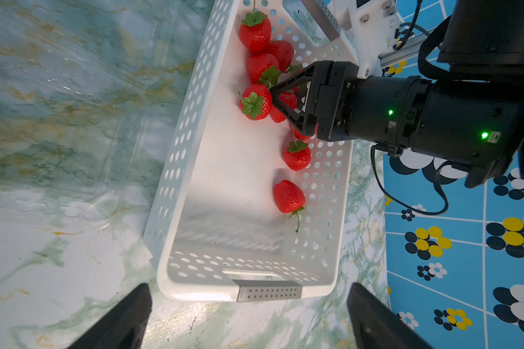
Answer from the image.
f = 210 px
> How far are the fingers' ends from the white perforated basket at (230, 251)?
Approximately 16.2 cm.
> Which way is the red strawberry at (255, 100) from the fingertips, left or right, and how far?
Right by 1.1 cm.
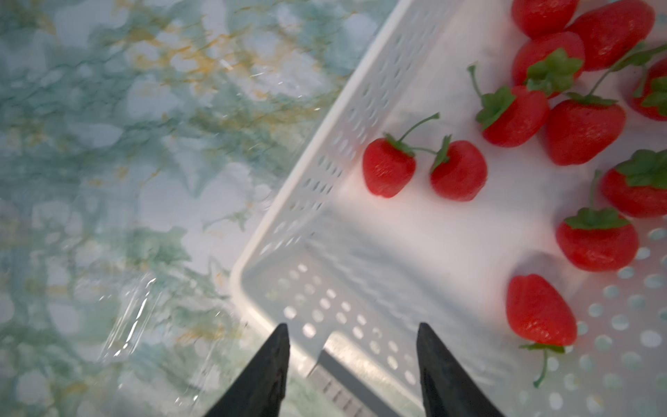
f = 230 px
> How far are the fingers' ends from the white perforated basket at (353, 265)?
Approximately 10.6 cm.
> Which way is the red strawberry at (459, 171) from the fingertips, left or right, and how far?
Right by 7.7 cm.
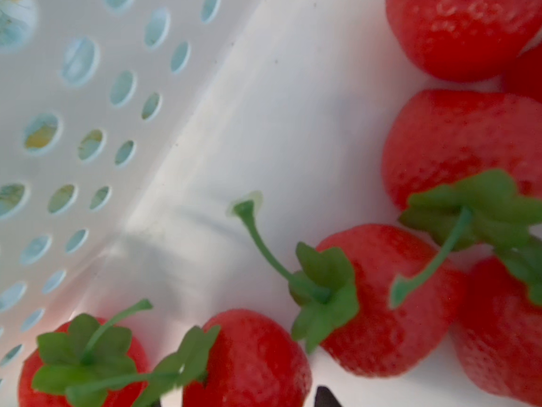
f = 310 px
> How far are the fingers' ends from the red strawberry at (469, 3)?
Approximately 11.5 cm.
